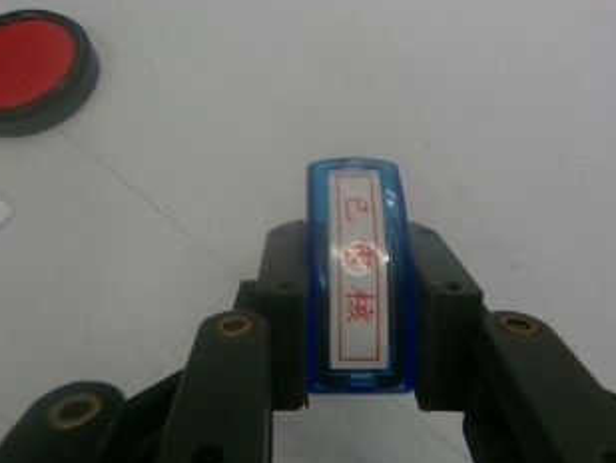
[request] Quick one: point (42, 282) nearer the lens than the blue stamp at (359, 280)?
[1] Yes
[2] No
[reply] 2
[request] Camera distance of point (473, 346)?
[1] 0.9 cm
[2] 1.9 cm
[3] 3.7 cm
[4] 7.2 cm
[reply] 4
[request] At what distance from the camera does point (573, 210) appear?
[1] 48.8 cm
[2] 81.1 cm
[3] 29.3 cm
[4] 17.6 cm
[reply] 4
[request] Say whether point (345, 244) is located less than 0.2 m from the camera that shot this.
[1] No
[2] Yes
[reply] 2
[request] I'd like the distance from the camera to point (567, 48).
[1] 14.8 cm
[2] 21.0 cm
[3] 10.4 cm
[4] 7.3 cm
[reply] 2
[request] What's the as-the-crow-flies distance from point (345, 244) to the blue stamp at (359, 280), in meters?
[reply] 0.008 m
